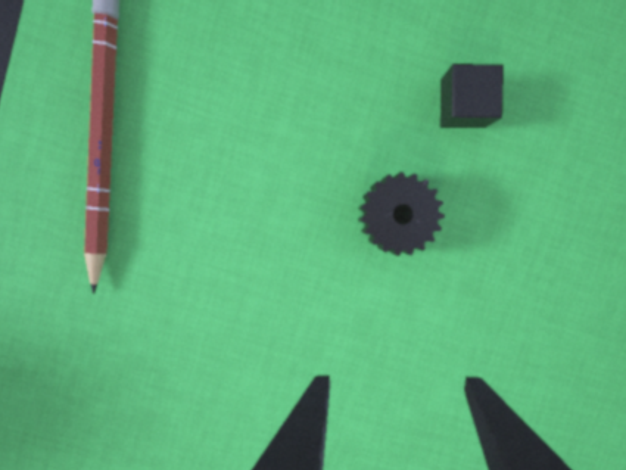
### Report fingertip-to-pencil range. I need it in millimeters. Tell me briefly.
It's 171 mm.

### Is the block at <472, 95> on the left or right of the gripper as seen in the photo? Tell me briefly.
It's right for the block at <472, 95>.

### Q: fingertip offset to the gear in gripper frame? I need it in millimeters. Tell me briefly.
That's 16 mm right, 12 mm up and 99 mm forward.

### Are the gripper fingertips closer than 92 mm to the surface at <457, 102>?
no

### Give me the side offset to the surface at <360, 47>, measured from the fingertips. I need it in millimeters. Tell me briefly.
Roughly 8 mm left.

